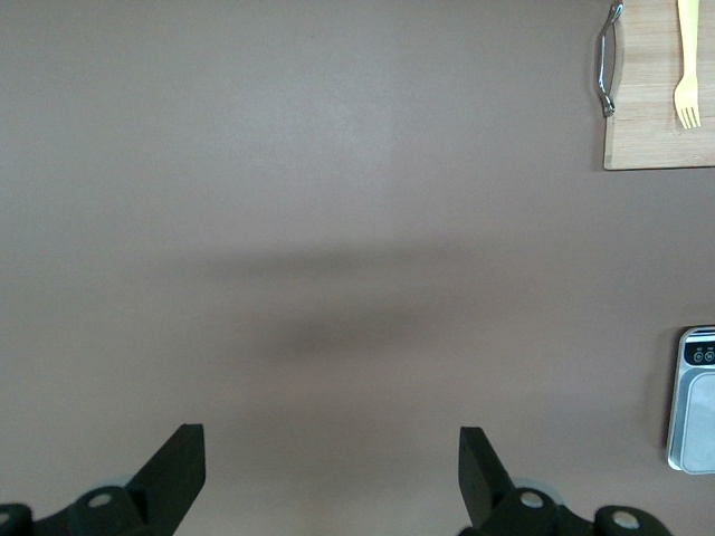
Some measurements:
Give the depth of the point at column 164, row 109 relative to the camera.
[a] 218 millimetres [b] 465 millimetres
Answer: [b]
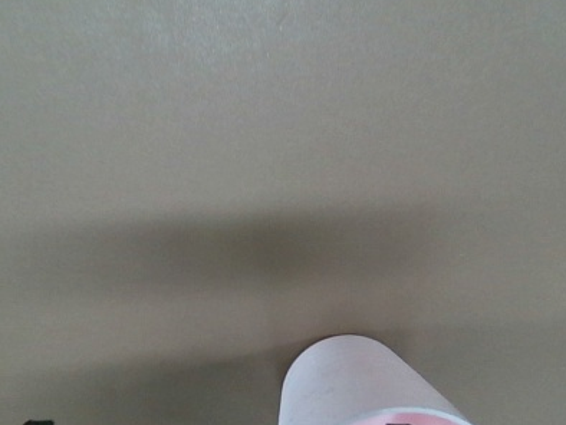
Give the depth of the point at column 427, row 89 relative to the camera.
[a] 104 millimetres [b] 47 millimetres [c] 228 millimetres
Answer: [c]
